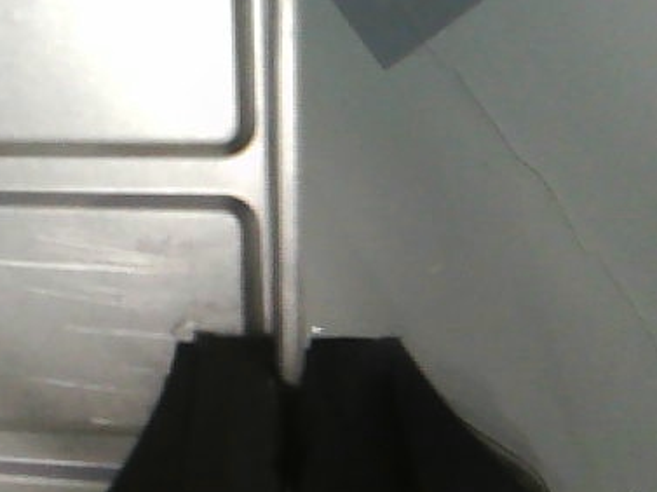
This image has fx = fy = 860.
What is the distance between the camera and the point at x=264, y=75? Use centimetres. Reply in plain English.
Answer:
The distance between the camera and the point at x=264, y=75 comes out to 12.0 centimeters.
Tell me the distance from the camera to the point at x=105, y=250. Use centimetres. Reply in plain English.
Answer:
The distance from the camera to the point at x=105, y=250 is 12.9 centimeters.
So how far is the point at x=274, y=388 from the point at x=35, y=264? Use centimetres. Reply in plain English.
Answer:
Measured in 3D, the distance from the point at x=274, y=388 to the point at x=35, y=264 is 5.1 centimeters.
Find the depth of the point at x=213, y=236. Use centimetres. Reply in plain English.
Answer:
The point at x=213, y=236 sits 12.7 centimeters from the camera.
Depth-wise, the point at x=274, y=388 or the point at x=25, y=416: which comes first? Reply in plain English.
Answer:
For the point at x=274, y=388 versus the point at x=25, y=416, closer to the camera is the point at x=274, y=388.
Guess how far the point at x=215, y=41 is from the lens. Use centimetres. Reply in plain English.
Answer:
From where the picture was taken, the point at x=215, y=41 is about 12.0 centimeters away.
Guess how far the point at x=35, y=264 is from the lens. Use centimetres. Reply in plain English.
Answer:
The range from the camera to the point at x=35, y=264 is 13.0 centimeters.
